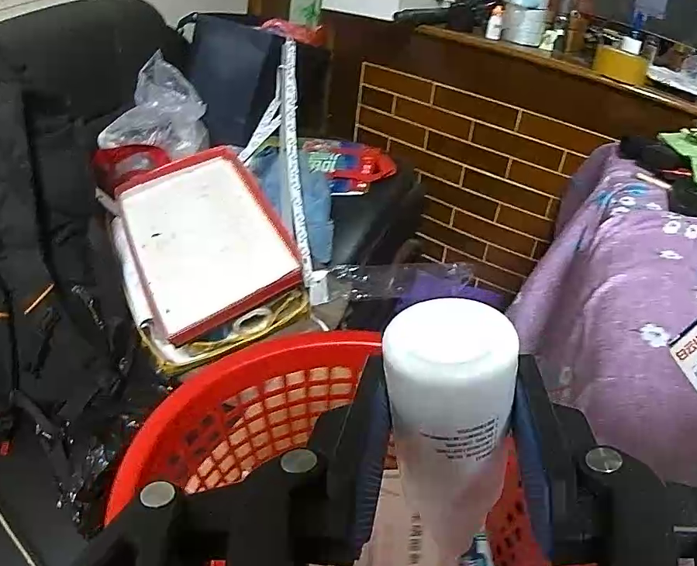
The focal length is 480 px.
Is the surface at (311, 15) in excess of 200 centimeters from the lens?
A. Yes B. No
B. No
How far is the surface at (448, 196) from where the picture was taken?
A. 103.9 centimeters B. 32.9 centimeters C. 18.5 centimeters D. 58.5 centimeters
A. 103.9 centimeters
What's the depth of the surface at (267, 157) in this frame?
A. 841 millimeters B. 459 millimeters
A. 841 millimeters
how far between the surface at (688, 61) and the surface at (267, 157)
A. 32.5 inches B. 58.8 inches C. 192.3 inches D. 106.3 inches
A. 32.5 inches
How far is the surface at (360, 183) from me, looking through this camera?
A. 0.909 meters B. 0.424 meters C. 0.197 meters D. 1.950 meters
A. 0.909 meters
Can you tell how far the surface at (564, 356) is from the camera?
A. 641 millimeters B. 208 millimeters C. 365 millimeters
C. 365 millimeters
